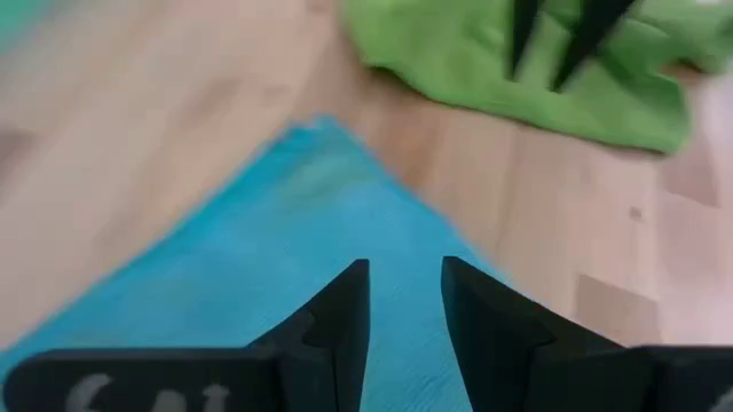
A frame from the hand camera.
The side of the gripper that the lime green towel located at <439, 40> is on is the right.
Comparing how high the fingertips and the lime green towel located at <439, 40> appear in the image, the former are lower.
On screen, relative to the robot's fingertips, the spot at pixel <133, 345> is lower.
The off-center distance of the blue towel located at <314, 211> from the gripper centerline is 3.6 cm to the left.
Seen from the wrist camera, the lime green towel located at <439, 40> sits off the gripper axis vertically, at 7.6 cm up.
